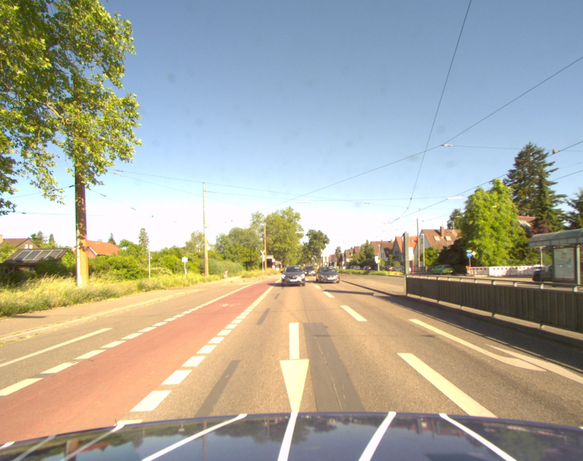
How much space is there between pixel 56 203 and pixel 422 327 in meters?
14.0

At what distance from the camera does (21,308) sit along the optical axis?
29.5 ft

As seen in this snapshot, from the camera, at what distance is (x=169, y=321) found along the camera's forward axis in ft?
29.6

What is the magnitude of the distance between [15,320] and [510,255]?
49.9 metres

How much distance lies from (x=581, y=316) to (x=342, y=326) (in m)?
4.69

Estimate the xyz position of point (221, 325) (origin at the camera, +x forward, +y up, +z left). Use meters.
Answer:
(8.14, -2.78, 2.04)

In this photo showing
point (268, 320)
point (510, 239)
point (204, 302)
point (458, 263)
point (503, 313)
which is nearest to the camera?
point (503, 313)

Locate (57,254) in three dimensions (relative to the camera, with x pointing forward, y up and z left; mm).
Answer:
(29960, -2541, 24093)

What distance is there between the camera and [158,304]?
44.6 ft

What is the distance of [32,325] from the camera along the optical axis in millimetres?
8387

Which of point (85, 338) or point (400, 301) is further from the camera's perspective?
point (400, 301)

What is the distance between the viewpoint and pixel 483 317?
25.3 ft

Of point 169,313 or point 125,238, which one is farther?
point 125,238

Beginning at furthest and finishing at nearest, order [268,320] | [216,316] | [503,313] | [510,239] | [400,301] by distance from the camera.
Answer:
[510,239] → [400,301] → [216,316] → [268,320] → [503,313]

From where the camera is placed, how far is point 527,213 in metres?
65.2

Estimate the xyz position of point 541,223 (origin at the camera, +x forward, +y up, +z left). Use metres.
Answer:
(38.48, 0.85, -33.18)

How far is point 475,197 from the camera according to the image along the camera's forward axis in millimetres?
38604

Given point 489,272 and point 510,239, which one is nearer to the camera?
point 489,272

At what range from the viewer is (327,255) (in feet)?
158

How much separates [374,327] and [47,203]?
43.3ft

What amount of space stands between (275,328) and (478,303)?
18.4 ft

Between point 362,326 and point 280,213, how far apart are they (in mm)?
71106

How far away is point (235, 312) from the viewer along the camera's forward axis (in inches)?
412
